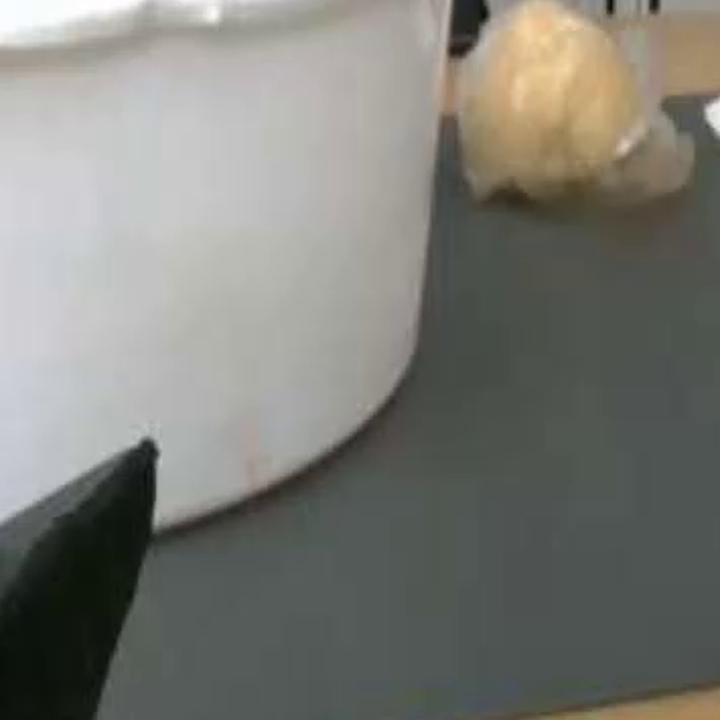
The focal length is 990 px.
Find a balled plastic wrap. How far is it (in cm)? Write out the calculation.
Position in the image: (558, 118)
Edges: (459, 97), (650, 97)
Size in pixels = 650 - 459 = 191 px
Real size ≈ 8.0 cm
Distance from the camera = focal length · real size / size in pixels = 990 · 8.0 / 191 = 41.5 cm
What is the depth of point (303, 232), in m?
0.213
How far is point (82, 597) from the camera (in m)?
0.106
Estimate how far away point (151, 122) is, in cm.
18.4
